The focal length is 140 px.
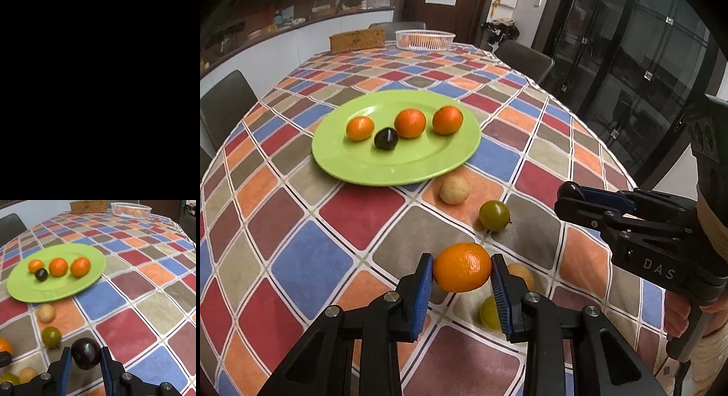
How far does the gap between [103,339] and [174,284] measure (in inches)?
7.58

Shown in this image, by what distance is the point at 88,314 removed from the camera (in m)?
0.201

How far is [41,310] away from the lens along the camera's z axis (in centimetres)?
18.3

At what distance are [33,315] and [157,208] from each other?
242.8 centimetres

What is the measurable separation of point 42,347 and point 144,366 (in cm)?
13.6

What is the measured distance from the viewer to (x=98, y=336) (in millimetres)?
175

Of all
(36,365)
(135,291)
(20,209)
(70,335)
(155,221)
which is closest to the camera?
(36,365)

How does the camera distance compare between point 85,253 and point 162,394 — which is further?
point 85,253

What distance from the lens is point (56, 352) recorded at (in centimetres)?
15.8

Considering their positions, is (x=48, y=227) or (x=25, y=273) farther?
(x=48, y=227)

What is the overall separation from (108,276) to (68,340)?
148 mm

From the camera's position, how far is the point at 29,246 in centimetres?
43.5

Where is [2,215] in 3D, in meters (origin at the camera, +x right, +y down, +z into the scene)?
(-0.810, -0.777, 0.818)

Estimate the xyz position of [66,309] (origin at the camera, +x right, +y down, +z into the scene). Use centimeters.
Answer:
(-5.1, 1.7, 21.0)

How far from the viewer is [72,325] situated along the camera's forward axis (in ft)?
0.620

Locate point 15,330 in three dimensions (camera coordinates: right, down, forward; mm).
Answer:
(-131, 49, 183)

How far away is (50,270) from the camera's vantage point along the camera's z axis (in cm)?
25.2

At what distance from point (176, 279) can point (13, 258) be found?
47.6 centimetres

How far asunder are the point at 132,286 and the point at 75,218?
68.7cm

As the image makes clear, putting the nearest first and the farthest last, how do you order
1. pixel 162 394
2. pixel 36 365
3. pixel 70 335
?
1. pixel 162 394
2. pixel 36 365
3. pixel 70 335

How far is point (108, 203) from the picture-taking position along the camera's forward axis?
1024 millimetres

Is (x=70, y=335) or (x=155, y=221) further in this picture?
(x=155, y=221)

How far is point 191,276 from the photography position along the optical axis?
0.275 meters
